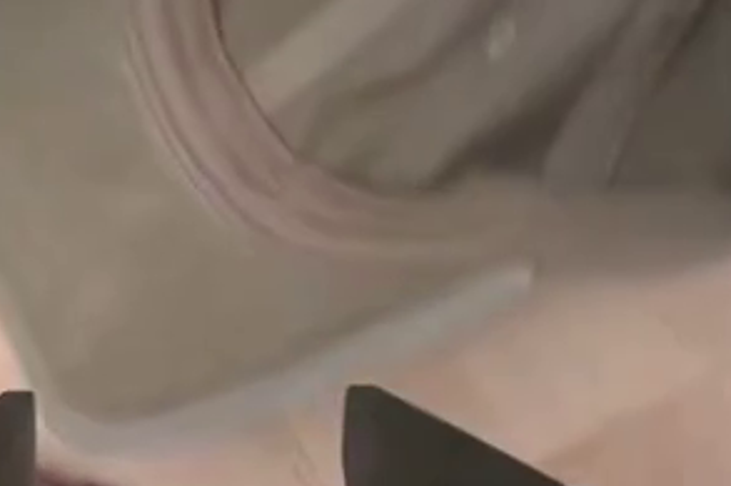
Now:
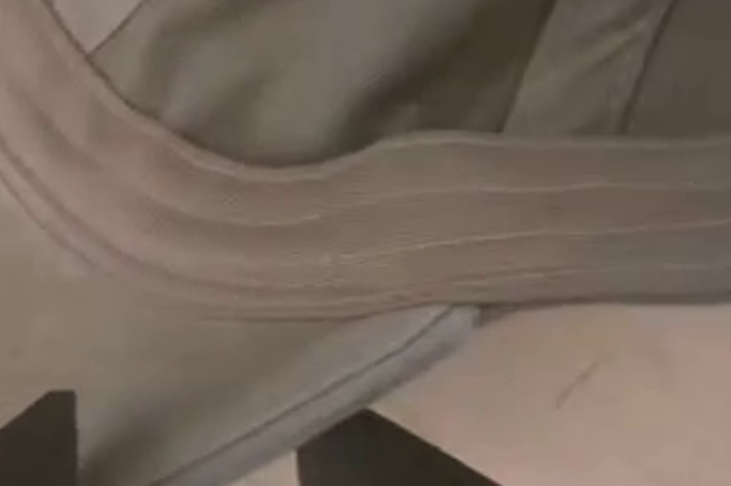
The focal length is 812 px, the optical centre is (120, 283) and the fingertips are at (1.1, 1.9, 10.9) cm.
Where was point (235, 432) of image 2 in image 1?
[360, 344]
